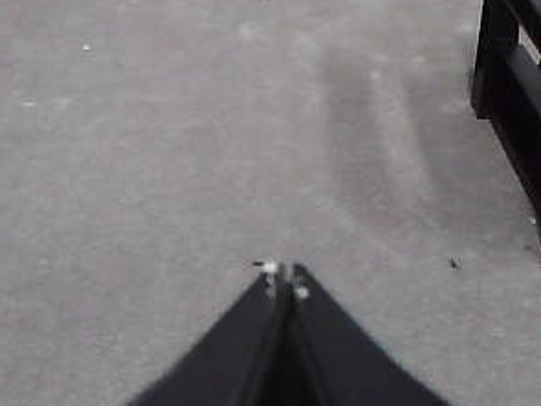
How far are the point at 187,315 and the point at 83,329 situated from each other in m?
0.035

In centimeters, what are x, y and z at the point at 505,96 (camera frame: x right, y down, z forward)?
(10.4, -4.7, 36.4)

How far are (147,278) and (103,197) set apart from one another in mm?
54

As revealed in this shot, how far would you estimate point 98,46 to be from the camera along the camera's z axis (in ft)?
1.475

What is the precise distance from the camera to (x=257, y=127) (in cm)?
38.3

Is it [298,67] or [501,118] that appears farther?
[298,67]

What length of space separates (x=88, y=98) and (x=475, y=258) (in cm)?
20.4

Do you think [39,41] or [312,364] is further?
[39,41]

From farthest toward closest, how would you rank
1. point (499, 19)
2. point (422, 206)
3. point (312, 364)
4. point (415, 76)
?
1. point (415, 76)
2. point (499, 19)
3. point (422, 206)
4. point (312, 364)

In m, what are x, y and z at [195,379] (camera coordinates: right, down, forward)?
(-0.008, 0.019, 0.094)

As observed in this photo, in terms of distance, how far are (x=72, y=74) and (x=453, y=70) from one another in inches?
7.72

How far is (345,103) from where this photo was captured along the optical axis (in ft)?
1.303

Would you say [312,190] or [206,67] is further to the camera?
[206,67]

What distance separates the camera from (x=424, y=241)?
1.043 feet

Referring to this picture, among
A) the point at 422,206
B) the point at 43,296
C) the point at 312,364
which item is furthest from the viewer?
the point at 422,206

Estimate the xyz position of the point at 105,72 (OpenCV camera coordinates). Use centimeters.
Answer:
(-8.5, -6.7, 42.7)

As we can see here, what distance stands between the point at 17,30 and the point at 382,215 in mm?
253

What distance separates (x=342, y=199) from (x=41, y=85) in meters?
0.175

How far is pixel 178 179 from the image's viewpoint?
0.353 m

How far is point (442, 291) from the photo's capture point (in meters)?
0.297

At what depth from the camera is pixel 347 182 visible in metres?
0.348

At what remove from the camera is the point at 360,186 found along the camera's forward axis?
0.346 m

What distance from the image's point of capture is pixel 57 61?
1.435 ft
